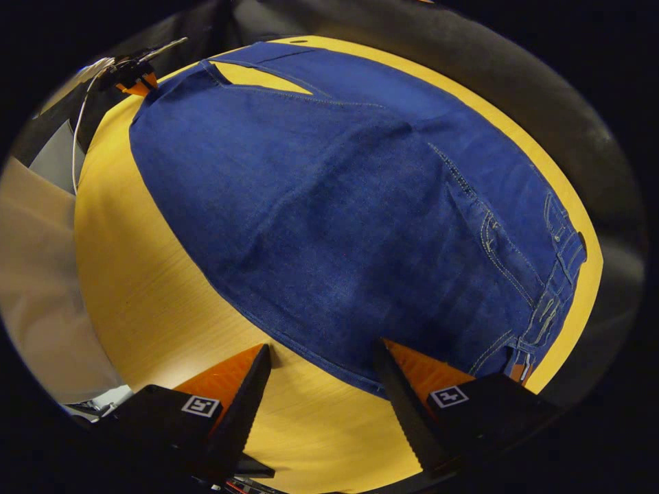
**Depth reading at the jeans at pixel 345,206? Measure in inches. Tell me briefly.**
5.7 inches.

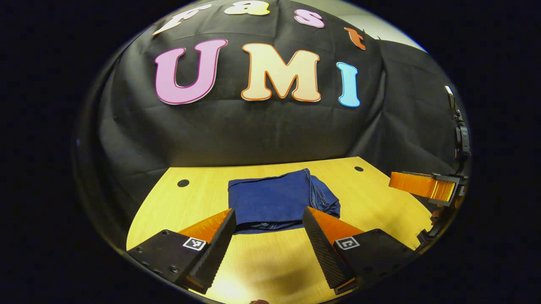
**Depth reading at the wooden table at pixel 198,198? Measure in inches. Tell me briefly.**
15.8 inches.

